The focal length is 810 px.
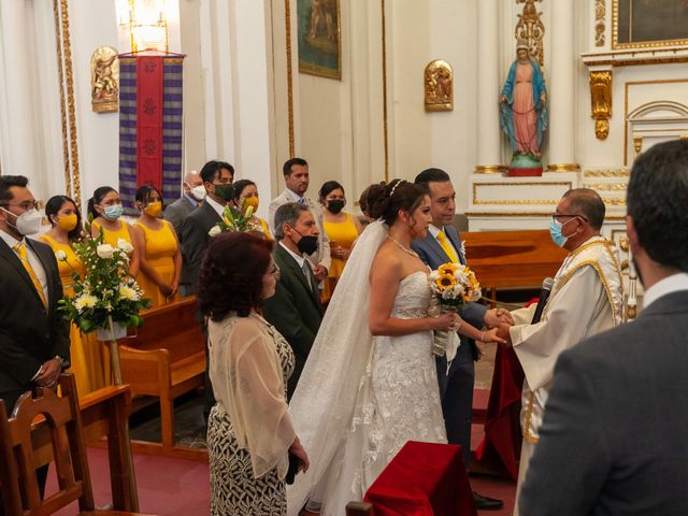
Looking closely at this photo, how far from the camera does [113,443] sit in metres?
3.76

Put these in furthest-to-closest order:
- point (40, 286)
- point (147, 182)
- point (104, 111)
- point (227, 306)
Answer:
1. point (104, 111)
2. point (147, 182)
3. point (40, 286)
4. point (227, 306)

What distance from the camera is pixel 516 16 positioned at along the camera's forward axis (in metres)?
11.6

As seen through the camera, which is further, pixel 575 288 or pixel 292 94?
pixel 292 94

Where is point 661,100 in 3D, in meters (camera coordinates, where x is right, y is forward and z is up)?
(4.34, 11.04, 2.15)

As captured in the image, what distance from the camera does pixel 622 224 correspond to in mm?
10844

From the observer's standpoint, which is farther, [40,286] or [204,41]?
[204,41]

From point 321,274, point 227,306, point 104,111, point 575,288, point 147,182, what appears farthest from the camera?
point 104,111

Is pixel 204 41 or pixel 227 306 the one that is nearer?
pixel 227 306

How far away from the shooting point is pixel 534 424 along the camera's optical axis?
145 inches

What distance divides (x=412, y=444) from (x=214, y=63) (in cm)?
647

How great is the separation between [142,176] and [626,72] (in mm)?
6915

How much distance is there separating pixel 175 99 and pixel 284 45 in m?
1.72

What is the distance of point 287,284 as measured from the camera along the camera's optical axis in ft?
14.8

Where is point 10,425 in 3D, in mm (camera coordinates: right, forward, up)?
(-1164, 2818, -583)

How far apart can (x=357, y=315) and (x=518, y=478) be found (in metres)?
1.25

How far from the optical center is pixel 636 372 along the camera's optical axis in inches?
49.6

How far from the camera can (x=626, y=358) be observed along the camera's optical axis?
1.26m

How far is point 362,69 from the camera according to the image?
11367 mm

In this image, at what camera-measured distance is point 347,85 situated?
11.0 m

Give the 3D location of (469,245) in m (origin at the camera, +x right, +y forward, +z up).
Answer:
(1.50, 9.68, 0.15)

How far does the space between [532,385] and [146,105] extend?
218 inches

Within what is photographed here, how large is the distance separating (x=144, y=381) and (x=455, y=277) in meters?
2.65
